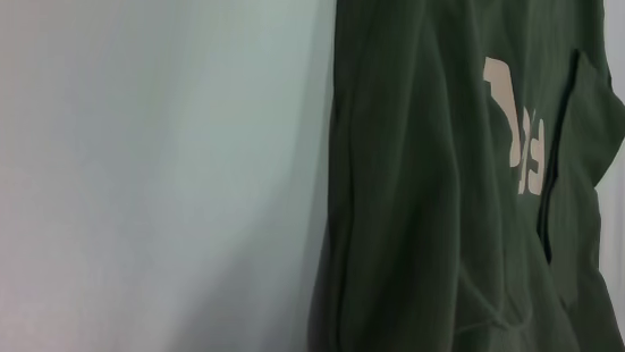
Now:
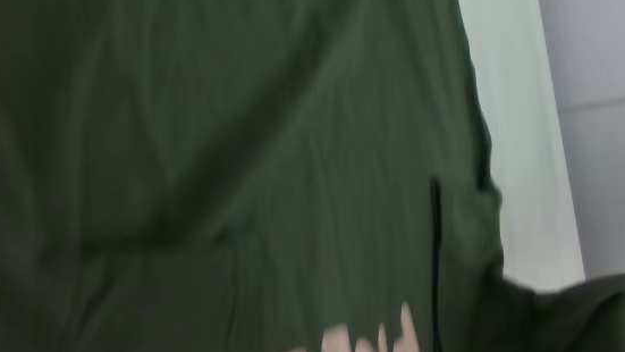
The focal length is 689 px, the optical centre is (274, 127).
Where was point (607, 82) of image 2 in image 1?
out of view
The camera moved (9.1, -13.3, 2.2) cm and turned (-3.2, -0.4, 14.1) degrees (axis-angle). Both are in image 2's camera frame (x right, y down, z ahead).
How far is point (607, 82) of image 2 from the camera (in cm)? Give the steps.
Match in image 1: out of view, so can't triangulate
Depth by eye ≈ 79.1 cm
